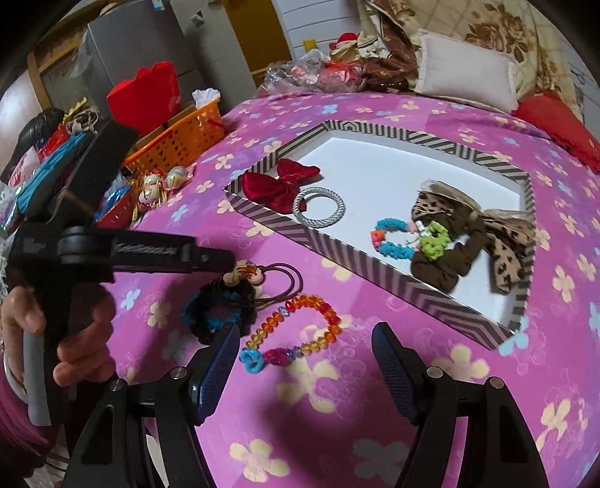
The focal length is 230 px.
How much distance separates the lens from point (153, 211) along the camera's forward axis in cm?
40.2

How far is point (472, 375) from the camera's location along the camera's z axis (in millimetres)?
117

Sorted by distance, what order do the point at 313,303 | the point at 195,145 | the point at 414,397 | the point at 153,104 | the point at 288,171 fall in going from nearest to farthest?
the point at 414,397 < the point at 313,303 < the point at 288,171 < the point at 153,104 < the point at 195,145

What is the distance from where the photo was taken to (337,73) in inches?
25.90

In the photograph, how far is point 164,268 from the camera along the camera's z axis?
0.114 metres

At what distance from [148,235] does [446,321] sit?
20.0cm

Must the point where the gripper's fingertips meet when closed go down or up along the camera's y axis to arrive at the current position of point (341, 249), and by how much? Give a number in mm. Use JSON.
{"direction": "up", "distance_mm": 50}

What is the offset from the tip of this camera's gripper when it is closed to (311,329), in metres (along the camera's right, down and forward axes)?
(0.006, 0.012, 0.046)

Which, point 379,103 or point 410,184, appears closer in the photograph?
point 410,184

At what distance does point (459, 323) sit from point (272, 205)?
22.0 cm

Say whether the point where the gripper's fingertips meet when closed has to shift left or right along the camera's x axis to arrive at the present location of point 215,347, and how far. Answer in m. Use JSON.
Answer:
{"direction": "left", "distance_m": 0.037}

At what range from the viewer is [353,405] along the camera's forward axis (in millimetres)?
133

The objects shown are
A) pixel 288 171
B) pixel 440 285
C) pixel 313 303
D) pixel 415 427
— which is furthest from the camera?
pixel 288 171

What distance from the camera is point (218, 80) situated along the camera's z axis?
3.867 ft

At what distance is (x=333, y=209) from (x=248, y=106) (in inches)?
27.30

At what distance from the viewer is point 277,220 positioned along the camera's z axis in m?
0.220

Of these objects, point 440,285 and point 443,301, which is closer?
point 443,301

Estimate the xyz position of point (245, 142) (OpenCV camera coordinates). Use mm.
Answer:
(-133, -294, 477)

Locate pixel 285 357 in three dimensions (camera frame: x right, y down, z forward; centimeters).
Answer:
(-1.2, 6.7, 16.3)

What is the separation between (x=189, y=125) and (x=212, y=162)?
6.67 inches

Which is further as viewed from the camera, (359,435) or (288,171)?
(288,171)

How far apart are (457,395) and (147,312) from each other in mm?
301

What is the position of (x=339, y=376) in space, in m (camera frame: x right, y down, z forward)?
(0.027, 0.077, 0.148)

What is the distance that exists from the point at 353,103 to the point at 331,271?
54.1 centimetres

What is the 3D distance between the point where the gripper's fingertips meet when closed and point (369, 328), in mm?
61

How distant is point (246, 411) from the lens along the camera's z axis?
0.146m

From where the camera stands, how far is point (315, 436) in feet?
0.411
